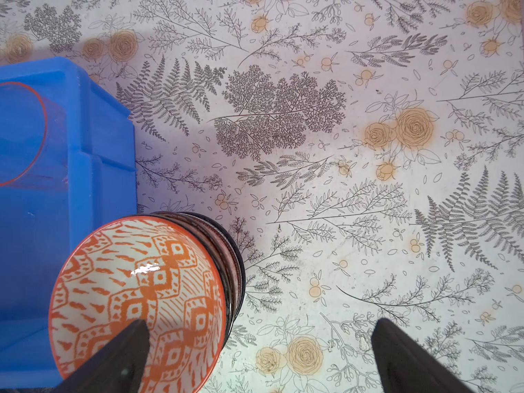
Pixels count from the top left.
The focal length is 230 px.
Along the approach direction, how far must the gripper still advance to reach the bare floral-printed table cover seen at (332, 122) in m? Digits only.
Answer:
0.216
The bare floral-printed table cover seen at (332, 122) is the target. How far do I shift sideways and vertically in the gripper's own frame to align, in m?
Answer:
0.086 right, 0.043 up
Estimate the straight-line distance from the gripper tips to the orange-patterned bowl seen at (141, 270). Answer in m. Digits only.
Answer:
0.141
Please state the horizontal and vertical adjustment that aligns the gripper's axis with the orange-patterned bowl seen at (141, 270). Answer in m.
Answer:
0.098 left, 0.049 down
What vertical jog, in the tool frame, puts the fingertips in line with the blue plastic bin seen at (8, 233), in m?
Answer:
0.075 down
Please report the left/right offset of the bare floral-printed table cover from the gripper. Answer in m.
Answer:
0.086 right
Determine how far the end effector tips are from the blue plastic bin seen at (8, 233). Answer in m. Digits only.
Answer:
0.366
